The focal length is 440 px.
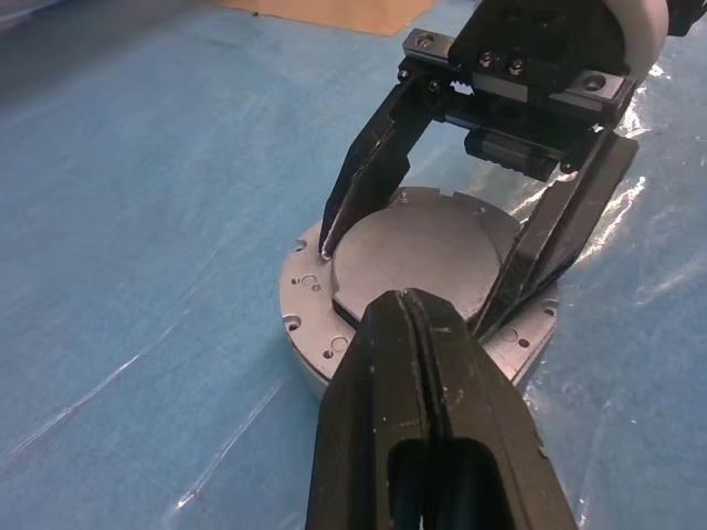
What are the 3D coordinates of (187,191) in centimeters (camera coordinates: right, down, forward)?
(-9.7, -4.5, 25.2)

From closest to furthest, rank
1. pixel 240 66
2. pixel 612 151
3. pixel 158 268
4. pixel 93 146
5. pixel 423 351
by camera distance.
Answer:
pixel 423 351
pixel 612 151
pixel 158 268
pixel 93 146
pixel 240 66

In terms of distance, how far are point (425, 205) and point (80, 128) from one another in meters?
0.28

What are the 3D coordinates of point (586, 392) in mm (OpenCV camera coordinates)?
(85, 46, 159)

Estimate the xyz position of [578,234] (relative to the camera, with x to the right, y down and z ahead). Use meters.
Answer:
(0.063, -0.010, 0.122)

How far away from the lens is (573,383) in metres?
0.16

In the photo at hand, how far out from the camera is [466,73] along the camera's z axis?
147mm

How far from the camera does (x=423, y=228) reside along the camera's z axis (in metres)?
0.15

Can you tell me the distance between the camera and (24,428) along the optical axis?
16.3cm

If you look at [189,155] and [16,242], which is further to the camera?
[189,155]

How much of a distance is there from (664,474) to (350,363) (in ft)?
0.43

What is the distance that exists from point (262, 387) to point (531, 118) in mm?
140

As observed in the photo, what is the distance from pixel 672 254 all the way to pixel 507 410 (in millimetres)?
186

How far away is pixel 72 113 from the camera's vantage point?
0.33 meters

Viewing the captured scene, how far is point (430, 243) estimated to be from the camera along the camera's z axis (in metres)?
0.15

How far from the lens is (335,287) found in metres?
0.15

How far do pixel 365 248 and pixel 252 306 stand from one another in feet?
0.23

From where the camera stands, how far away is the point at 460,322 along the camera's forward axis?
78 millimetres

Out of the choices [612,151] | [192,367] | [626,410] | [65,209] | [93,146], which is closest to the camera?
[612,151]

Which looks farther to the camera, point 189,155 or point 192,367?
point 189,155

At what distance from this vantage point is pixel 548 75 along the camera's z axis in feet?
0.42

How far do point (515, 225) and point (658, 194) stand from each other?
12.8 cm
